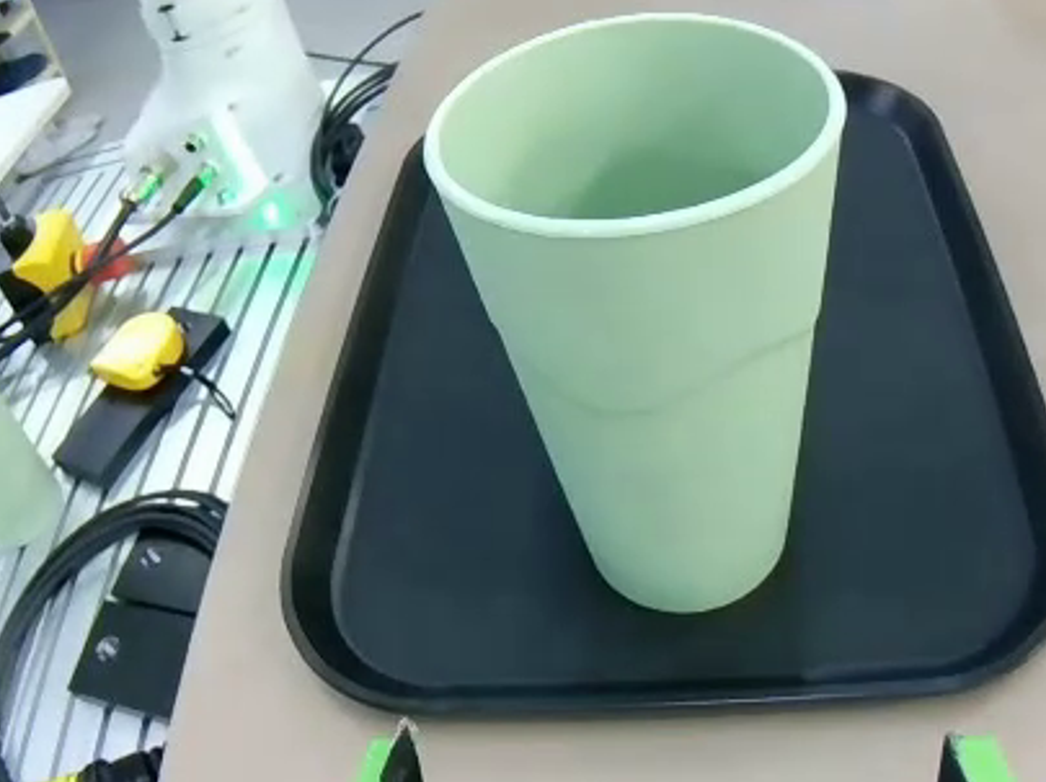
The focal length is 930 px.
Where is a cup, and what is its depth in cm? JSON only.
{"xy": [659, 290], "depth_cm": 16.9}
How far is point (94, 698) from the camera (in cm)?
44.5
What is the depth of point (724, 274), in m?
0.17
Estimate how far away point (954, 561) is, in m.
0.29
